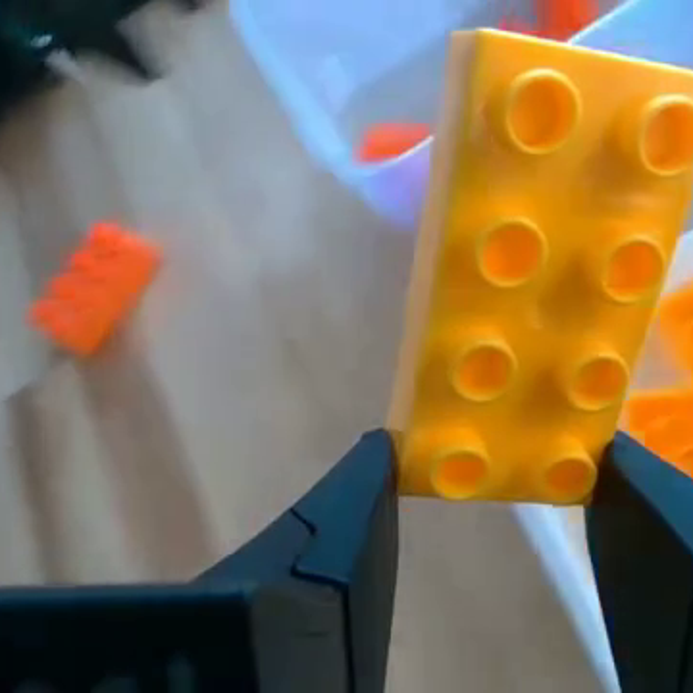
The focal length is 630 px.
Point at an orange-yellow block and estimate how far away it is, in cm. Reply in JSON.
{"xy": [574, 131], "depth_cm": 7.3}
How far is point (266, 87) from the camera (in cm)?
36.6
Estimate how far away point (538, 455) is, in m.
0.090
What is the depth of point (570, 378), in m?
0.085
